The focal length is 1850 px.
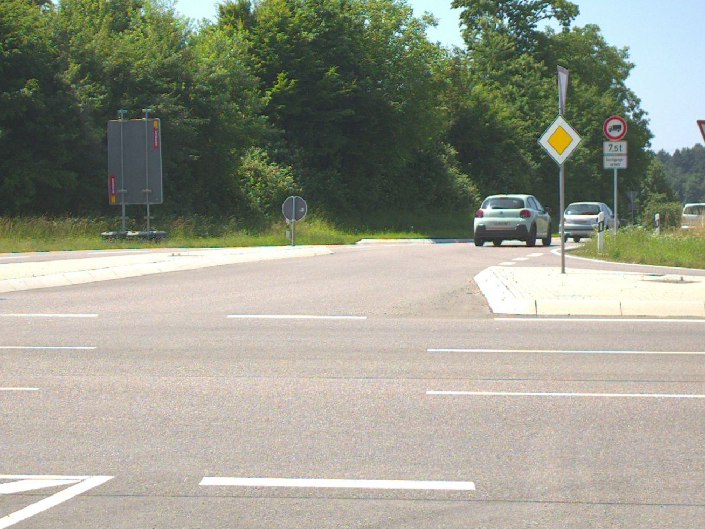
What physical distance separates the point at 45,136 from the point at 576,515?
5672 cm

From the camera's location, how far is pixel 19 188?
2451 inches

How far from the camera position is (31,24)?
6297cm

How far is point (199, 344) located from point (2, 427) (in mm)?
6002

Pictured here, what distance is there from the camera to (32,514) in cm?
913

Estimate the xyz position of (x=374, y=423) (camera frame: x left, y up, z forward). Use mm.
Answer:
(-151, -1088, 12715)

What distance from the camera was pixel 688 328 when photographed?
67.4 ft

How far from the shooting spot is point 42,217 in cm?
5562

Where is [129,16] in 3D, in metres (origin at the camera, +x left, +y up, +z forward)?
(8.51, 9.36, 70.18)

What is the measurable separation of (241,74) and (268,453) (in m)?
61.6

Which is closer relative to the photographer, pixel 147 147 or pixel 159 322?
pixel 159 322

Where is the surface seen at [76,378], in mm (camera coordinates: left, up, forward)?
(2280, -936, 15240)

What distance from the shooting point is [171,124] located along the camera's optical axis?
59646 millimetres

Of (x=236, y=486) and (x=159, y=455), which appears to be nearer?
(x=236, y=486)

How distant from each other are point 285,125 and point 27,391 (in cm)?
6034

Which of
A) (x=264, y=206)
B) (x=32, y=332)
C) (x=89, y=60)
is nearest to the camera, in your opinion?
(x=32, y=332)

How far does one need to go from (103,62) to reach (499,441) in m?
54.7

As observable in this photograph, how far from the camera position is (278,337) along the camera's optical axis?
18958mm

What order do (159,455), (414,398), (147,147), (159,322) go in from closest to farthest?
(159,455) < (414,398) < (159,322) < (147,147)

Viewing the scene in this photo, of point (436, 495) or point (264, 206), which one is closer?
point (436, 495)

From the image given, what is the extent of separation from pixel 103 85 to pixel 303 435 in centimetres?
5267

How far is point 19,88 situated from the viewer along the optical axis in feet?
205

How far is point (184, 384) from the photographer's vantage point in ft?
48.8
